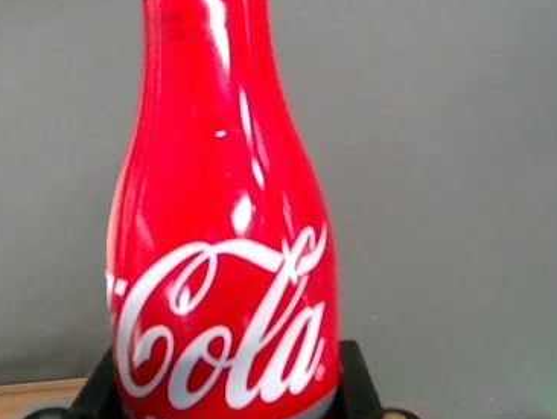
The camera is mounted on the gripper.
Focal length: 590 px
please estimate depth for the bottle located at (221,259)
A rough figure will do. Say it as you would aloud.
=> Four inches
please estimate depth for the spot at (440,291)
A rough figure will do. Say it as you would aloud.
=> Twenty-five inches
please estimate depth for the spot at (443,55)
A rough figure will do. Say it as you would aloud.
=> Twenty-two inches
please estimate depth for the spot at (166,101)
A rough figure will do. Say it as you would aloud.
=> Four inches
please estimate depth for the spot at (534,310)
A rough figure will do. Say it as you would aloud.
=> Twenty-six inches
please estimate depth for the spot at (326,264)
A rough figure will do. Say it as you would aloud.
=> Five inches
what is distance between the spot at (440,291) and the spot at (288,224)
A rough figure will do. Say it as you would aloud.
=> Twenty-two inches
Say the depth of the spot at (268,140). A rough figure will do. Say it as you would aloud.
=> Five inches
